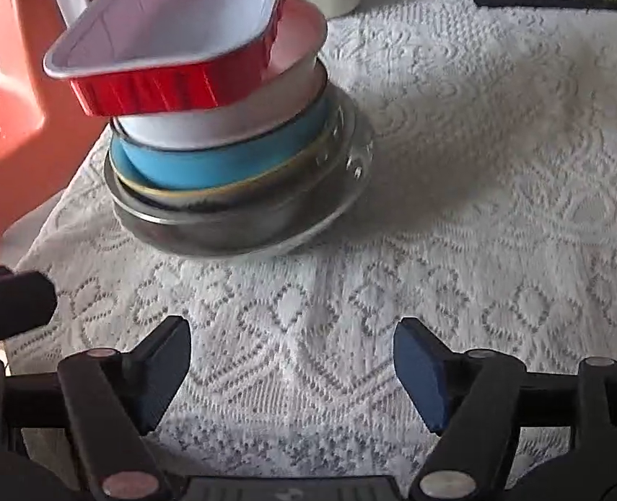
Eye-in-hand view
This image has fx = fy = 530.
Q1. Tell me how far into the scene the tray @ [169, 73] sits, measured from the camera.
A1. roughly 8.9 inches

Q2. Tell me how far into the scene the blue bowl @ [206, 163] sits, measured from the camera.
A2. roughly 11.5 inches

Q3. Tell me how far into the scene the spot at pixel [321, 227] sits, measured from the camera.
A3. roughly 12.5 inches

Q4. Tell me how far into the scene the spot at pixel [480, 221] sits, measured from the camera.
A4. roughly 13.8 inches

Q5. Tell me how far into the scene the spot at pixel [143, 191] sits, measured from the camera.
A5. roughly 12.1 inches

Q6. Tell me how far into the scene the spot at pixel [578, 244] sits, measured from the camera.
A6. roughly 12.6 inches

